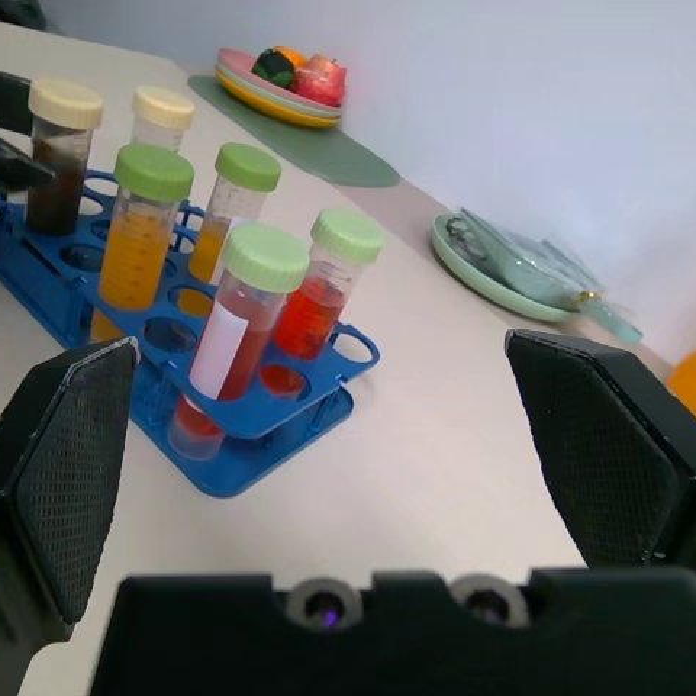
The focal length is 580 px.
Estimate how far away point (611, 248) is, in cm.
63.8
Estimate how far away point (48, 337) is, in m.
0.318
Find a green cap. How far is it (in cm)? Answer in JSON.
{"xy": [152, 173], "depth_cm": 24.5}
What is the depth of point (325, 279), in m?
0.282
